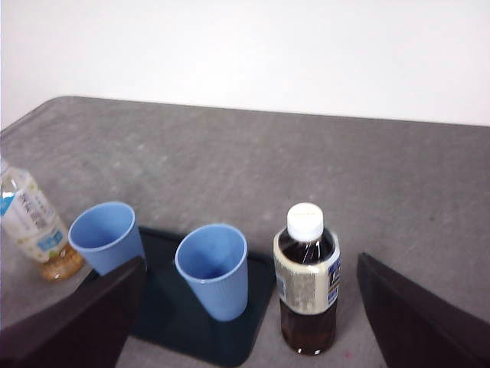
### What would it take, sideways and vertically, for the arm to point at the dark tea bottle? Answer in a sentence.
The move is 49 millimeters to the right and 116 millimeters down.

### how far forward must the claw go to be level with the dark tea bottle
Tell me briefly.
146 millimeters forward.

